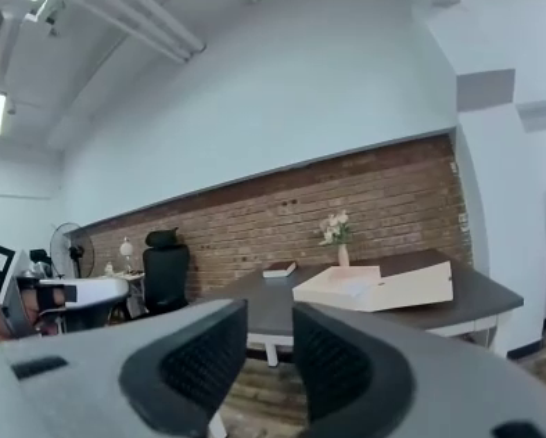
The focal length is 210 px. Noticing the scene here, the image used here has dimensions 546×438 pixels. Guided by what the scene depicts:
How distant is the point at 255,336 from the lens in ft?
2.092

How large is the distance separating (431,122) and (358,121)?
433 millimetres

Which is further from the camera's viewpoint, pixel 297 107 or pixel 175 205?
pixel 175 205

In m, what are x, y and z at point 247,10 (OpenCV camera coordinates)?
(-0.244, -1.878, 1.373)

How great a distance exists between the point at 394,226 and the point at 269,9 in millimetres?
1999

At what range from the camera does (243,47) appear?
1394mm

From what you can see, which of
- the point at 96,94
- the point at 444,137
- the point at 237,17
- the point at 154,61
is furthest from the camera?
the point at 96,94

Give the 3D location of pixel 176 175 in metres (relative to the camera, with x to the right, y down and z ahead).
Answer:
(-0.816, -0.361, 1.659)

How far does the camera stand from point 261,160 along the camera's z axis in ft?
4.441

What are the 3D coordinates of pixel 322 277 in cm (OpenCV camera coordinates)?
(21.1, 25.6, 88.1)

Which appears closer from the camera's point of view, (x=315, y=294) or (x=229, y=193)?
(x=315, y=294)

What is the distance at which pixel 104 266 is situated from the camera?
2.482 metres

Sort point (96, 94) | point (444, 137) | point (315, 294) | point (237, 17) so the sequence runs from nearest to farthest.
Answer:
1. point (315, 294)
2. point (444, 137)
3. point (237, 17)
4. point (96, 94)

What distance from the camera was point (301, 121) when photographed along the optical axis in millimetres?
1241

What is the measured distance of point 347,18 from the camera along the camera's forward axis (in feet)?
3.515

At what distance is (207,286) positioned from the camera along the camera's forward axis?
1726 millimetres

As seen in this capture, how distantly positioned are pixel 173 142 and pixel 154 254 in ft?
3.271

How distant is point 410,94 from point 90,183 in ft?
11.970

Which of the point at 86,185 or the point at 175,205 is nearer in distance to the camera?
the point at 175,205

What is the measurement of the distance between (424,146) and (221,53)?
1.765m

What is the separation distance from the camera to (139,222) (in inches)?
82.69

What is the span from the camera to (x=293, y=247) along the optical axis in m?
1.425

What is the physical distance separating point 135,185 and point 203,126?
997mm
